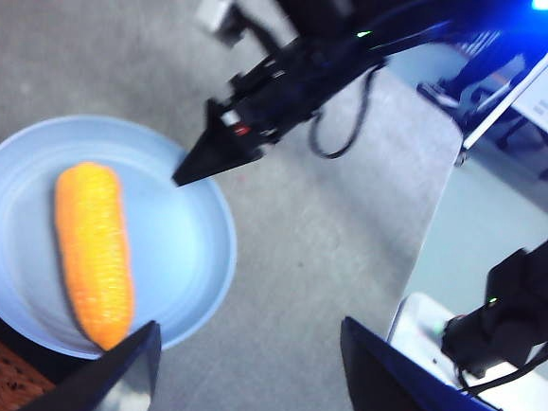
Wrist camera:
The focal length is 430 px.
> What lateral offset separates the plate at pixel (x=183, y=237) from the gripper's fingertips?
7.2 cm left.
> How far from the camera would you say the plate at pixel (x=183, y=237) is?
It's roughly 44.2 cm from the lens.
